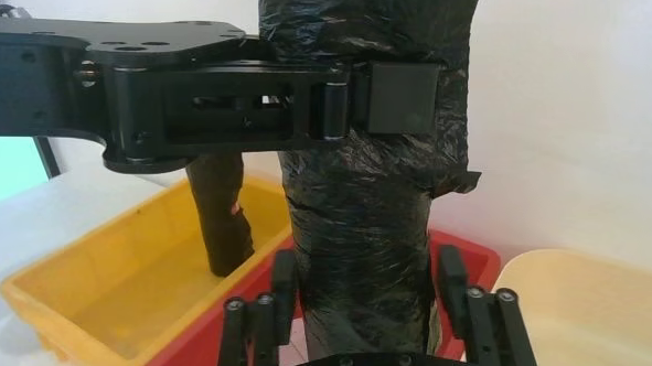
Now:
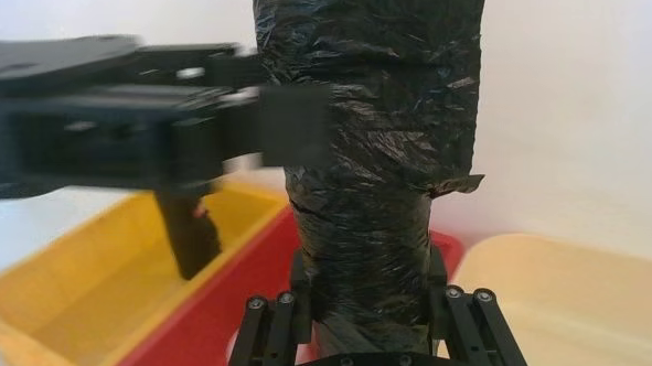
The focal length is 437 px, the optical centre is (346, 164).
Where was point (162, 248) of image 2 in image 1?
[195, 243]
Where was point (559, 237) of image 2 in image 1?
[600, 255]
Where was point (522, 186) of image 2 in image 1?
[564, 201]
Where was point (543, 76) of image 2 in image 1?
[594, 91]
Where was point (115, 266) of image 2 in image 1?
[149, 257]
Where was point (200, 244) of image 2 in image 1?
[234, 241]
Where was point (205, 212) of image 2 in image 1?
[240, 210]
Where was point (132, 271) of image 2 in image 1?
[166, 264]
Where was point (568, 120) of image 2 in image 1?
[618, 136]
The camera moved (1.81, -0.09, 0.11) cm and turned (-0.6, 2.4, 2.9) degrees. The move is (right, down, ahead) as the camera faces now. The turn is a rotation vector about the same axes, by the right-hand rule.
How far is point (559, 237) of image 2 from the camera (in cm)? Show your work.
Match in image 1: (600, 255)
Lens distortion: small
Without the rotation = (600, 255) rotated by (0.6, -2.4, -2.9) degrees = (580, 236)
Disparity in x = 580 - 559 = 21 px
Pixels from centre = 580 - 346 = 234 px
Depth = (focal length * move right - pixels from centre * move ahead) / disparity = (437 * 1.81 - 234 * 0.11) / 21 = (790.97 - 25.74) / 21 = 765.23 / 21 = 36.4 cm
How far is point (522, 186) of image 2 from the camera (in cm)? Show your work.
Match in image 1: (564, 201)
Lens distortion: small
Without the rotation = (564, 201) rotated by (0.6, -2.4, -2.9) degrees = (543, 185)
Disparity in x = 543 - 522 = 21 px
Pixels from centre = 543 - 346 = 197 px
Depth = (focal length * move right - pixels from centre * move ahead) / disparity = (437 * 1.81 - 197 * 0.11) / 21 = (790.97 - 21.67) / 21 = 769.3 / 21 = 36.6 cm
